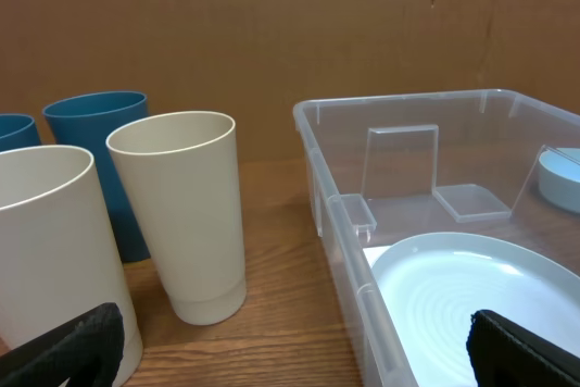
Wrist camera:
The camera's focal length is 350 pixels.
**Question:** Which is closer to the manipulator's fingertips, the container located at (424, 164) or the white round dish located at (448, 273)?
(A) the white round dish
(B) the container
**Answer:** (A) the white round dish

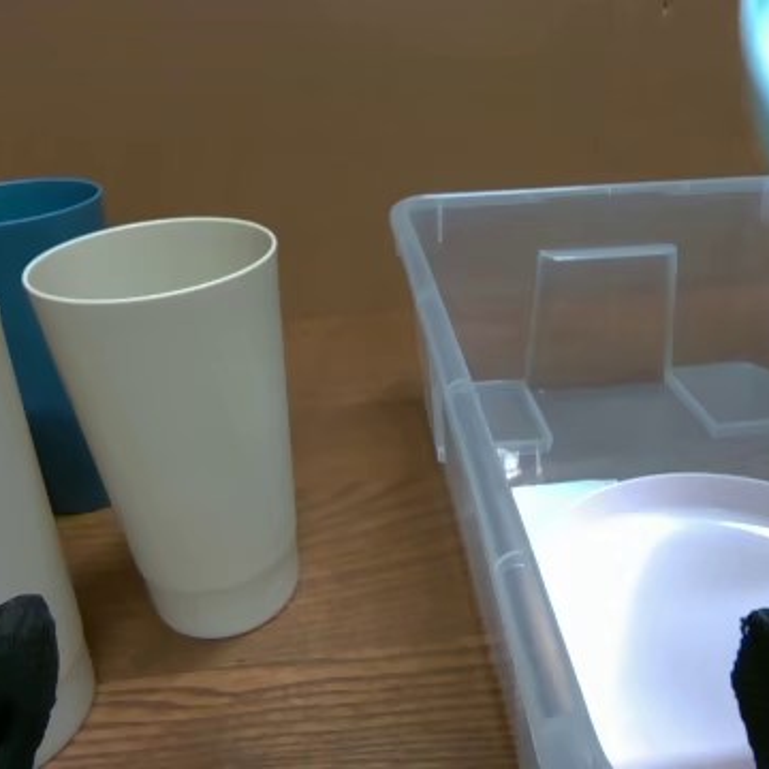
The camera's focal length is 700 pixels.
**Question:** Which is closer to the manipulator's fingertips, the container located at (648, 327) or the plate located at (686, 547)?
(A) the plate
(B) the container
**Answer:** (A) the plate

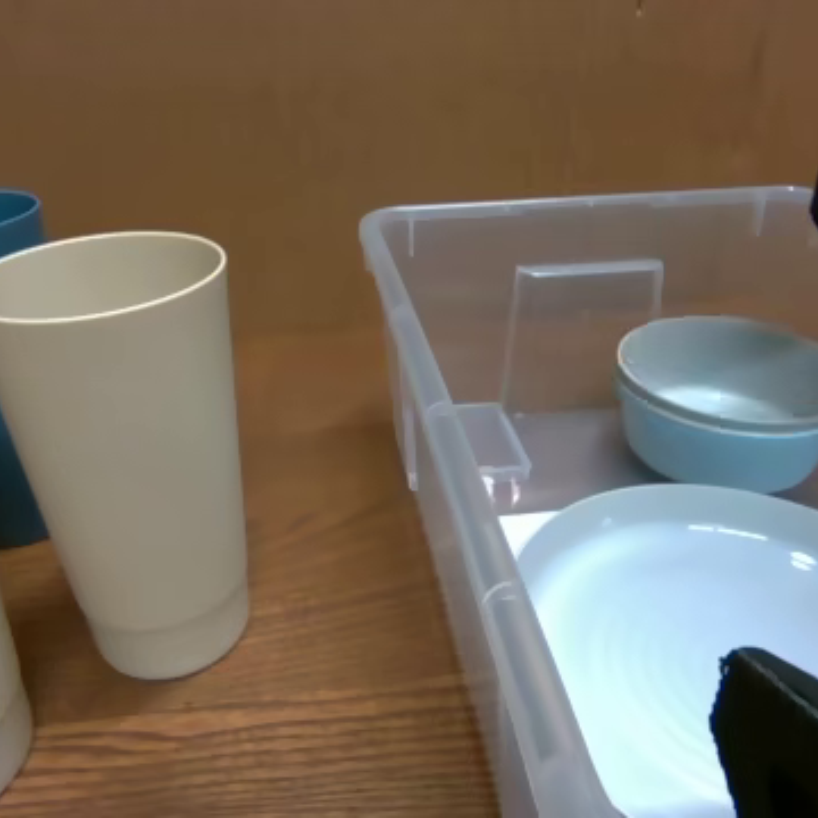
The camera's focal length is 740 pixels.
**Question:** Which is closer to the manipulator's fingertips, the container located at (521, 282) or the plate located at (678, 571)?
(A) the plate
(B) the container
**Answer:** (A) the plate

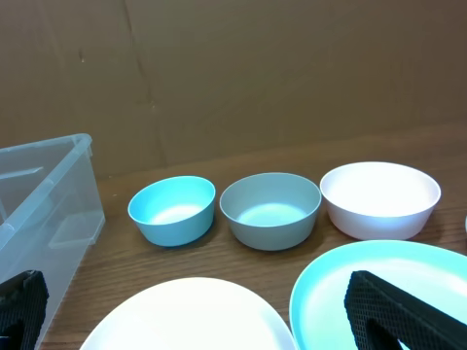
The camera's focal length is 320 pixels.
**Question:** Which is closer to the manipulator's fingertips, the container located at (270, 200) or the plate located at (442, 276)?
(A) the container
(B) the plate
**Answer:** (B) the plate

